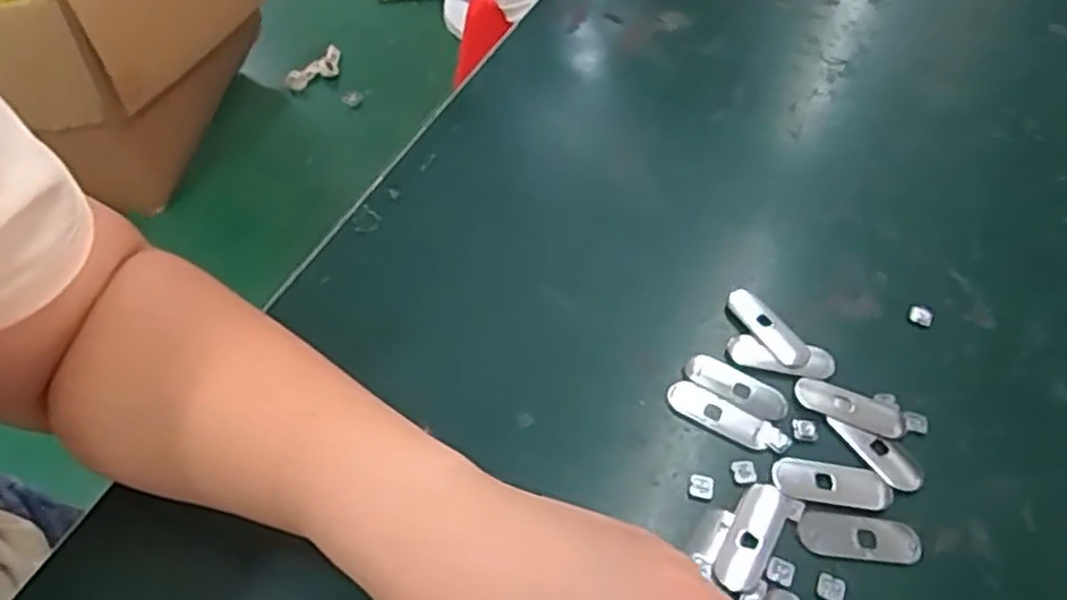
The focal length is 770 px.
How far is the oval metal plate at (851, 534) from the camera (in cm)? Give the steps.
Endpoints: (796, 529), (921, 547)
Actual size ≈ 5.3 cm
Apparent size = √((921 − 796)² + (547 − 529)²) = 126 px
Depth = focal length × actual size ÷ apparent size = 770 × 5.3 ÷ 126 = 32.4 cm
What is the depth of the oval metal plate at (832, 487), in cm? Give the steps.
Endpoints: (770, 475), (892, 494)
Actual size ≈ 5.4 cm
Apparent size = √((892 − 770)² + (494 − 475)²) = 123 px
Depth = focal length × actual size ÷ apparent size = 770 × 5.4 ÷ 123 = 33.8 cm
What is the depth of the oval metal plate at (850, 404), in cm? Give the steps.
Endpoints: (793, 387), (906, 429)
Actual size ≈ 5.6 cm
Apparent size = √((906 − 793)² + (429 − 387)²) = 121 px
Depth = focal length × actual size ÷ apparent size = 770 × 5.6 ÷ 121 = 35.6 cm
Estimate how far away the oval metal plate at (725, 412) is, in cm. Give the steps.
Endpoints: (667, 391), (768, 443)
Actual size ≈ 5.3 cm
Apparent size = √((768 − 667)² + (443 − 391)²) = 114 px
Depth = focal length × actual size ÷ apparent size = 770 × 5.3 ÷ 114 = 35.8 cm
